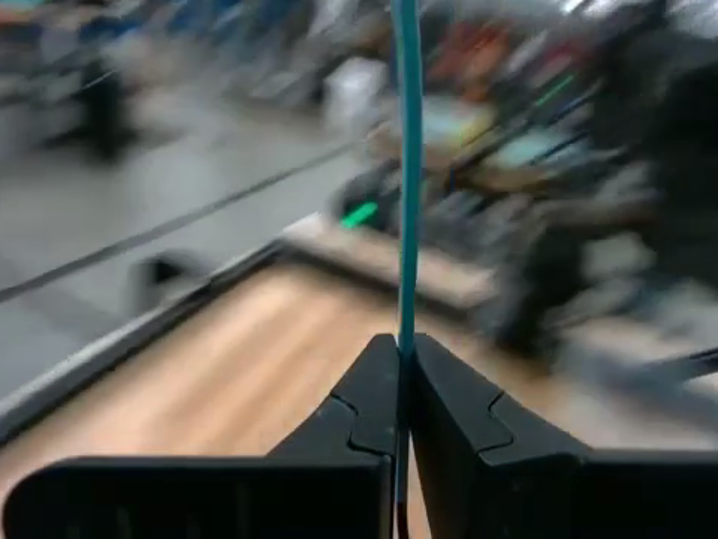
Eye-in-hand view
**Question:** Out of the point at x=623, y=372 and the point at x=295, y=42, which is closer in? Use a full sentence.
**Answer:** Between the point at x=623, y=372 and the point at x=295, y=42, the lens is nearest to the point at x=623, y=372.

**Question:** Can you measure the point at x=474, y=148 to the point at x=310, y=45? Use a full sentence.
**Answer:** A string stretched from the point at x=474, y=148 to the point at x=310, y=45 would measure 3.9 m.

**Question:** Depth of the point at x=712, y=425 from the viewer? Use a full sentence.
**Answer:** The depth of the point at x=712, y=425 is 0.6 m.

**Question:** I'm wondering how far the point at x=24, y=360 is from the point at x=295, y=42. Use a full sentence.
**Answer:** The Euclidean distance from the point at x=295, y=42 to the point at x=24, y=360 measures 4.3 m.

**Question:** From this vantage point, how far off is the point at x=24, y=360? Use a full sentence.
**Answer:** The distance between the lens and the point at x=24, y=360 is 1.6 m.

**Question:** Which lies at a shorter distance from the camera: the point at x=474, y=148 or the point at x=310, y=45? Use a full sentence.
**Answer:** When the point at x=474, y=148 and the point at x=310, y=45 are compared by distance to the camera, the closer is the point at x=474, y=148.

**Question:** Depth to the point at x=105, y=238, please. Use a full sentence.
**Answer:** From the lens, the point at x=105, y=238 is about 2.4 m away.

